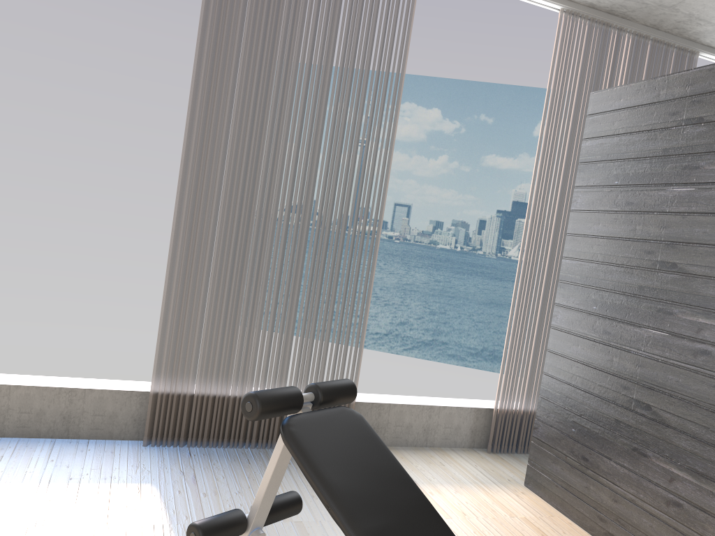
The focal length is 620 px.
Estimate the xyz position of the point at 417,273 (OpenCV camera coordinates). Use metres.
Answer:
(3.18, 0.31, 32.62)

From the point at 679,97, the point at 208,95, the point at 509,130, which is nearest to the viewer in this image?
the point at 679,97

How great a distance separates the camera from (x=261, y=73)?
3137 mm

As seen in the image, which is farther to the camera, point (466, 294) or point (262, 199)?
point (466, 294)

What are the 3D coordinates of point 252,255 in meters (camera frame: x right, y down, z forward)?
(-0.55, -0.06, 3.22)

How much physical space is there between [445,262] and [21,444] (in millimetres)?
30091

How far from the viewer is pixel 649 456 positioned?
2.63m

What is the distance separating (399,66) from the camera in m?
3.38

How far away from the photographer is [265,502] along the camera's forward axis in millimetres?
1965

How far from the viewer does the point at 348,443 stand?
1.80 metres

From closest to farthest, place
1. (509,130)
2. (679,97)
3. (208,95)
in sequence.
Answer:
1. (679,97)
2. (208,95)
3. (509,130)

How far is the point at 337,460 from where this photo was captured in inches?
67.3

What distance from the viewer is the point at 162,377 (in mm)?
3128

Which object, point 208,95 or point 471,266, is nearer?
point 208,95

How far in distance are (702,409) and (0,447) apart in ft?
10.0

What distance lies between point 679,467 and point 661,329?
0.56 metres

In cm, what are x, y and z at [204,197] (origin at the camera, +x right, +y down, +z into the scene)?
(-77, -36, 312)

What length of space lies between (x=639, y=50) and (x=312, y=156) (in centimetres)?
225

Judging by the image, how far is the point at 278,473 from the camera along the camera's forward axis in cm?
194

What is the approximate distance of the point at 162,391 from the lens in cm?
315

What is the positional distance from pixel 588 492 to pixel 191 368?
2033mm

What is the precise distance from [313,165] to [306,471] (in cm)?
197
